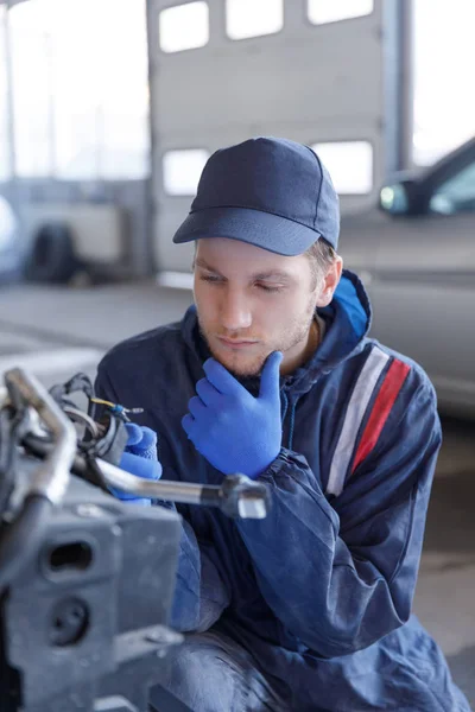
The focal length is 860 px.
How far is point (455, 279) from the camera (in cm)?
313

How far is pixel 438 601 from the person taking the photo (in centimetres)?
231

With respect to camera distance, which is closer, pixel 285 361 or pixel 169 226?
pixel 285 361

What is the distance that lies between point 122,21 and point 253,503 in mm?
8404

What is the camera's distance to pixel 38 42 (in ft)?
30.6

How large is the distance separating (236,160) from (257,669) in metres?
0.78

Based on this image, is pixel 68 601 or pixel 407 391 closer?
pixel 68 601

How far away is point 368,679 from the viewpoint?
4.35 feet

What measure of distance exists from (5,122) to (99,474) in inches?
392

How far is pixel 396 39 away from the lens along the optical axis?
20.3ft

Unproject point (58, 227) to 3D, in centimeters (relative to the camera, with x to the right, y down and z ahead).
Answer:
(-186, -134, 891)

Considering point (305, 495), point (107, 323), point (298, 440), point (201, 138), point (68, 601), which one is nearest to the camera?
point (68, 601)

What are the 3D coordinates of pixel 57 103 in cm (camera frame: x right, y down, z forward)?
(-195, -274, 928)

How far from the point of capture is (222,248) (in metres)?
1.24

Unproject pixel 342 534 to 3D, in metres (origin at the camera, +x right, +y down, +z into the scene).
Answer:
(0.16, 0.27, 1.30)

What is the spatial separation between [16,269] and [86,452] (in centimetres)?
862

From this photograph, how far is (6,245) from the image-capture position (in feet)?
29.5

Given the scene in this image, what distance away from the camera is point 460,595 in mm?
2340

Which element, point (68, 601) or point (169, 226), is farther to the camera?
point (169, 226)

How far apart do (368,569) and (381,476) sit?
151mm

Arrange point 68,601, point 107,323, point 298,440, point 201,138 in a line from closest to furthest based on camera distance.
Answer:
1. point 68,601
2. point 298,440
3. point 107,323
4. point 201,138

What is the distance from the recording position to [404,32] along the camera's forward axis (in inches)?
243

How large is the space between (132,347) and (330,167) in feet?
18.0
